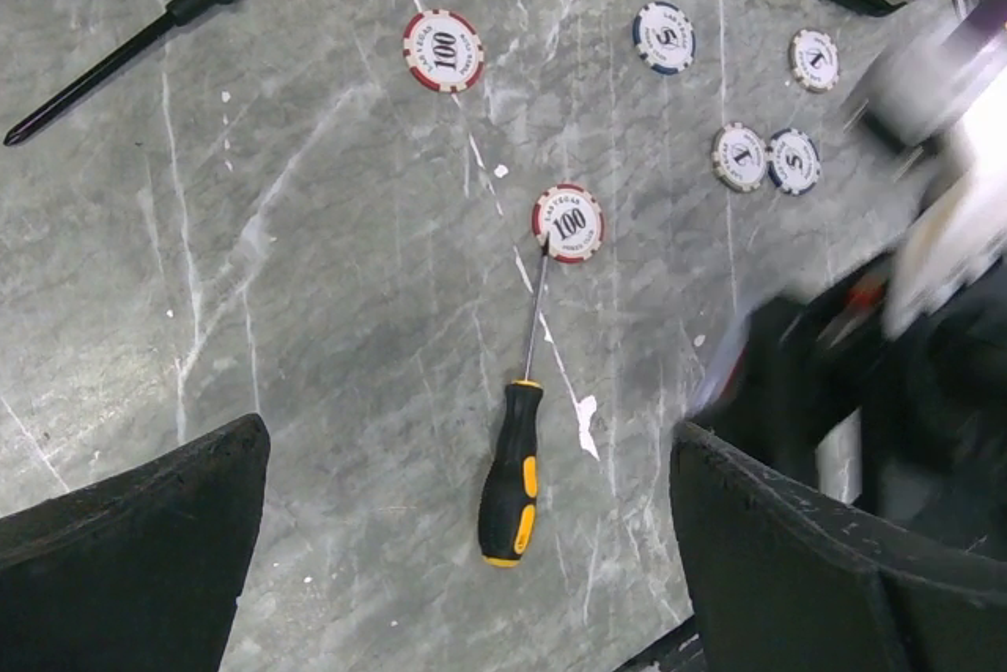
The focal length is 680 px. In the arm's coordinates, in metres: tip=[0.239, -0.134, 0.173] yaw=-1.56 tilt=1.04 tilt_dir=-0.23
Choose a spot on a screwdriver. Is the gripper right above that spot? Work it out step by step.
Screwdriver: pixel (199, 2)
Going straight down, the gripper lands at: (342, 426)
Gap right in the picture ≈ -0.067 m
Gap up in the picture ≈ 0.172 m
Picture right, in the arm's axes = (cos(yaw), sin(yaw)) = (cos(-1.56), sin(-1.56)) = (0.011, -1.000)
Picture up, in the arm's axes = (-sin(yaw), cos(yaw)) = (1.000, 0.011)
Move = gap right × picture right + gap up × picture up = -0.067 × (0.011, -1.000) + 0.172 × (1.000, 0.011) = (0.171, 0.069) m
Target = tip + move = (0.239, -0.134) + (0.171, 0.069) = (0.410, -0.065) m
Distance to move = √(0.171² + 0.069²) = 0.184 m
Lined up (within 0.02 m)? 0.184 ≥ 0.02, so no
